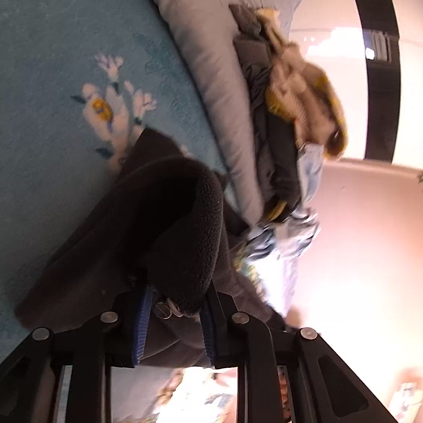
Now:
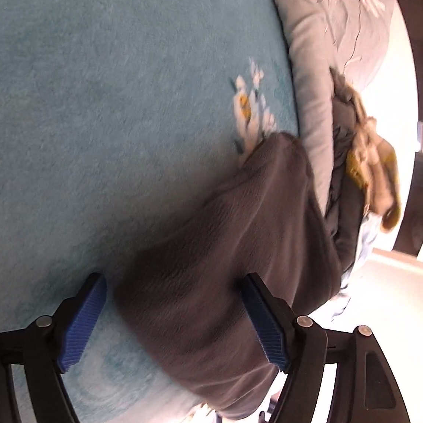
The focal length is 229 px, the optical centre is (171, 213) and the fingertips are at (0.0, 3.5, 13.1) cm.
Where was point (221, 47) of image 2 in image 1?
[52, 74]
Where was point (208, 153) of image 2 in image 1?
[68, 178]
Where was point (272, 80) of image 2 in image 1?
[139, 58]
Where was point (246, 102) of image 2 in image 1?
[103, 104]
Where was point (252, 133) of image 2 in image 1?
[119, 128]
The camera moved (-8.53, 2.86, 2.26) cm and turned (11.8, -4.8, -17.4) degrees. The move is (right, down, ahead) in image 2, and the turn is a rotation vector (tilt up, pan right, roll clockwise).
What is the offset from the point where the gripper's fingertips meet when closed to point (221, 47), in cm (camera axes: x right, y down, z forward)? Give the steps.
Match in image 1: (52, 74)
Lens distortion: too large to triangulate
Estimated depth ≈ 13.8 cm
Right of the camera ≈ 3.8 cm
Down from the camera ≈ -12.8 cm
Offset = (right, down, depth) - fingertips = (3.8, -12.8, 13.8) - (0.0, 3.5, 13.1) = (3.8, -16.3, 0.7) cm
Would closing now pinch that exact spot? no
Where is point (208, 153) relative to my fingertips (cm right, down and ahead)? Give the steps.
Match in image 1: (68, 178)
Lens distortion: too large to triangulate
Estimated depth ≈ 15.1 cm
Right of the camera ≈ 2.5 cm
Down from the camera ≈ -4.2 cm
Offset = (right, down, depth) - fingertips = (2.5, -4.2, 15.1) - (0.0, 3.5, 13.1) = (2.5, -7.7, 2.0) cm
Would closing now pinch that exact spot? no
